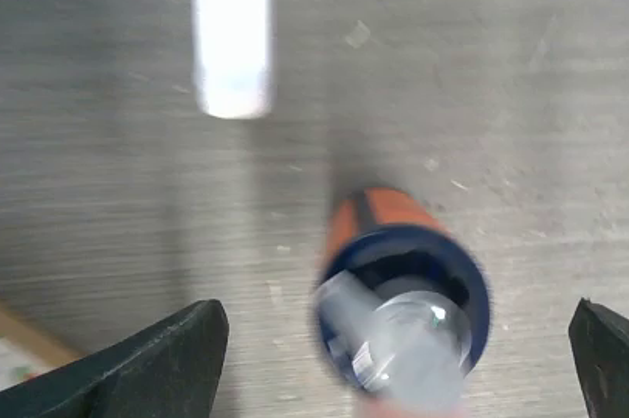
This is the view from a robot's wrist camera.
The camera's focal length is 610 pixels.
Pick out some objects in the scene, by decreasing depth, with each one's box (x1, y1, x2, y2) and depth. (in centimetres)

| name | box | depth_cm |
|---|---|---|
| blue object | [316, 224, 490, 390] | 18.8 |
| orange and black bottle | [316, 187, 490, 413] | 16.5 |

